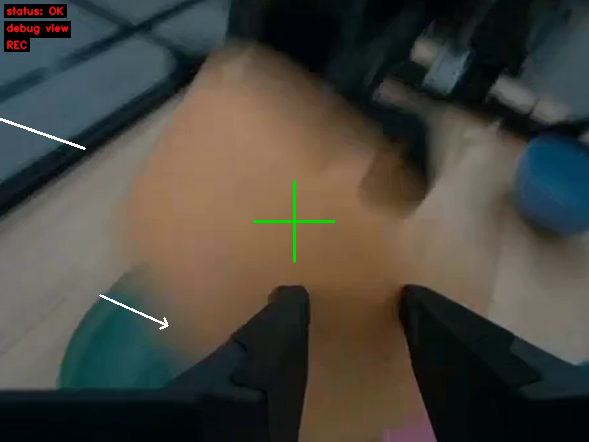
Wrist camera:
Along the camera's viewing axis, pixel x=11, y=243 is 40 centimeters out.
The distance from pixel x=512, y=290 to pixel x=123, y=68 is 175 centimeters.
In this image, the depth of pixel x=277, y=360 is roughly 7 centimeters.
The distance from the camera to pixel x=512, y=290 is 49 centimeters.
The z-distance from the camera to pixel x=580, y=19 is 340 centimeters.
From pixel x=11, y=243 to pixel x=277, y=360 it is 41 centimeters.
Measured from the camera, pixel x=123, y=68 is 178 centimeters away.
